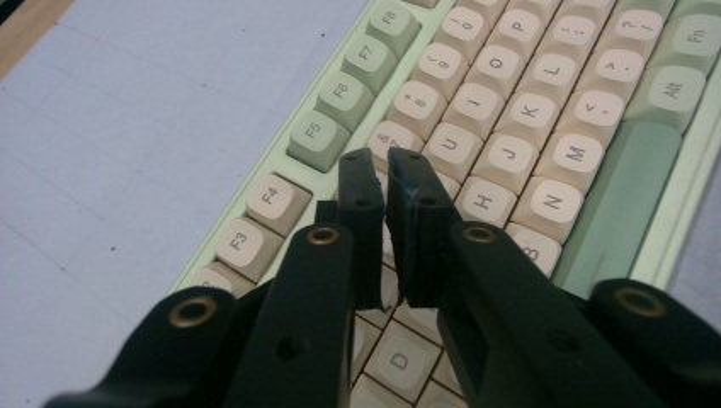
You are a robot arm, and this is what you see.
The width across the key at pixel column 279, row 199 works out to 1.9 cm.
The straight-line distance between the keyboard at pixel column 550, row 96 and the green space bar at pixel column 614, row 216 is 4.7 cm.
